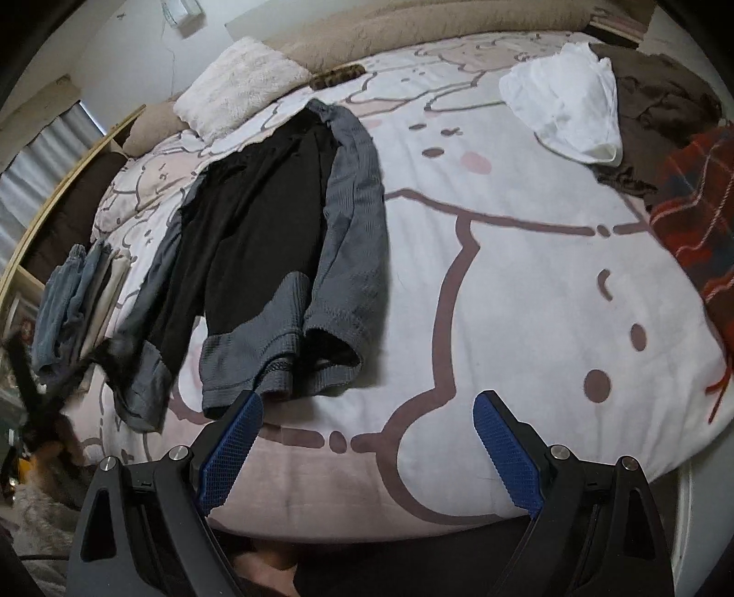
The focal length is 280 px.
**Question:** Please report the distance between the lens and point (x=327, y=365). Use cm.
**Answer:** ~17.3 centimeters.

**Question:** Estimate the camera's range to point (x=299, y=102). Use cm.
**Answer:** ~53.8 centimeters.

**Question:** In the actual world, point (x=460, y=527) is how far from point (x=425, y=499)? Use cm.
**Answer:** ~2.7 centimeters.

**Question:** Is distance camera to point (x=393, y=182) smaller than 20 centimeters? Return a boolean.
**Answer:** False

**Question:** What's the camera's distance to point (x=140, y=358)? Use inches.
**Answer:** ~9.9 inches.

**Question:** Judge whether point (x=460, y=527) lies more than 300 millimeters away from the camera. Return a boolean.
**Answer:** False

